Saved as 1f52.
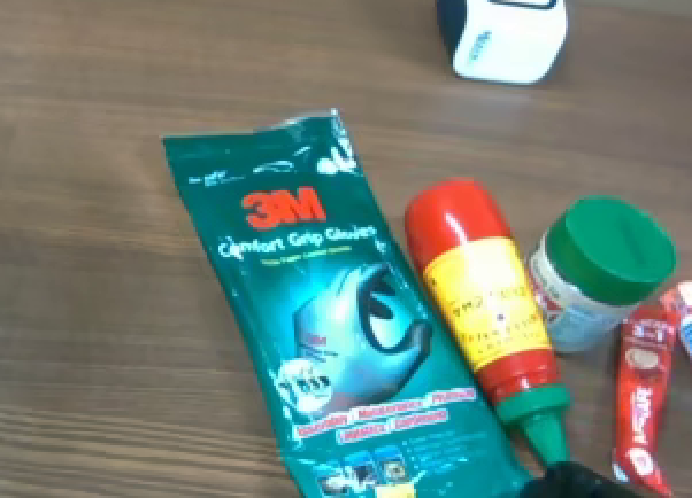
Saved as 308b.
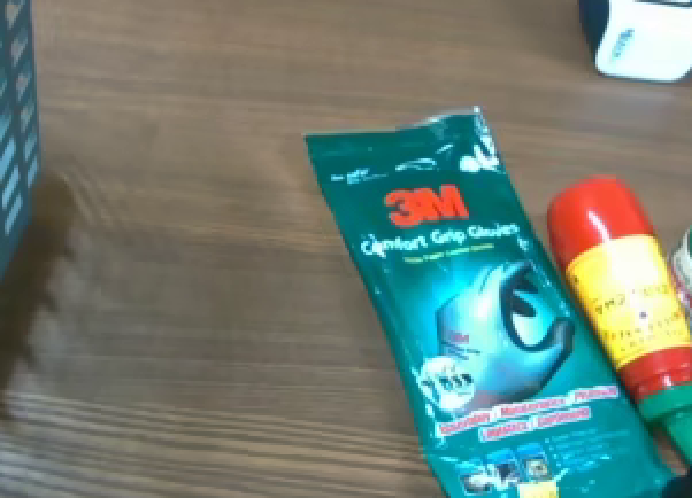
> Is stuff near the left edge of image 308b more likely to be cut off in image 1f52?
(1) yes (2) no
1
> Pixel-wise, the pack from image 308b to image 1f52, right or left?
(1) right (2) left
2
